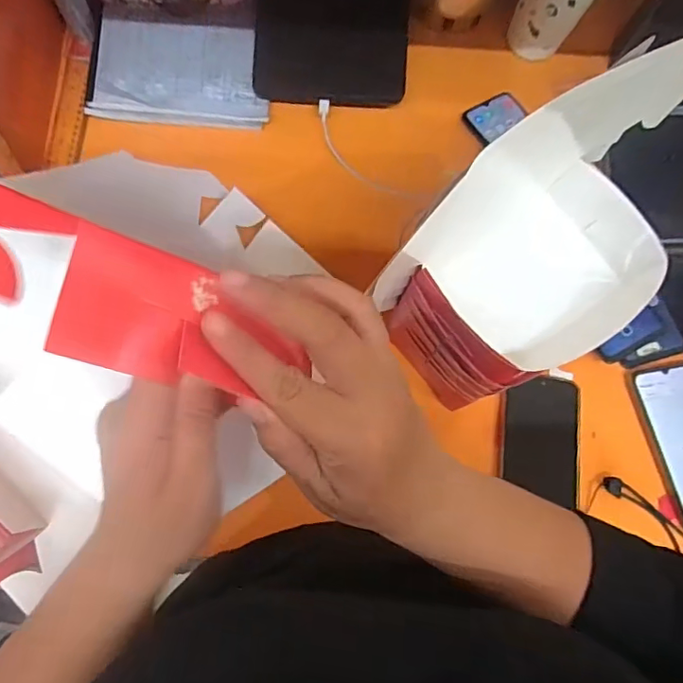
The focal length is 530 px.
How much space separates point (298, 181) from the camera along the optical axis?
644mm

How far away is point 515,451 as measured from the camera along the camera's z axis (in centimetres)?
65.6

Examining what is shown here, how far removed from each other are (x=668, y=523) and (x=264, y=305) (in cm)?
53.6

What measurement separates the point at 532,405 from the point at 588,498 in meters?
0.126

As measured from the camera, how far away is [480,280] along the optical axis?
1.818ft

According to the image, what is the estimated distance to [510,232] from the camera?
549 mm

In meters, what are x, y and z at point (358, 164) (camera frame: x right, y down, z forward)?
(0.014, -0.203, 0.647)

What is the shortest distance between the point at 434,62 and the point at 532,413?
17.20 inches

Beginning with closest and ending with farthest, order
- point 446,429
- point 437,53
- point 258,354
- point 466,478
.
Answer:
1. point 258,354
2. point 466,478
3. point 446,429
4. point 437,53

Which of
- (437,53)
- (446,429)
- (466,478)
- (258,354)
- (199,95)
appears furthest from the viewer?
(437,53)

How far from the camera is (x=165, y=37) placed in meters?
0.645

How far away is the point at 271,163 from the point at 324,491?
497 millimetres

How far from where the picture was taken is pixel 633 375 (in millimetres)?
615

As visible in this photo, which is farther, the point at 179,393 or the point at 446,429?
the point at 446,429

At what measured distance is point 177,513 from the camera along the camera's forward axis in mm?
218

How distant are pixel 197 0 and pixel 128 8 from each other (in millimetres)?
82

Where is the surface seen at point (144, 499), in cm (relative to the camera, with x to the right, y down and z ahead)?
(-8.6, 6.8, 21.4)

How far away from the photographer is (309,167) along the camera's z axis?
2.121ft

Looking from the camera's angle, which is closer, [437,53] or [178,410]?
[178,410]

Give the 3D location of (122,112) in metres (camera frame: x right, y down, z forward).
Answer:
(-0.259, -0.267, 0.619)

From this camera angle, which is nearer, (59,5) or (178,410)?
(178,410)

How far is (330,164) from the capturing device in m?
0.649

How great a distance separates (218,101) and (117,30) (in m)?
0.145
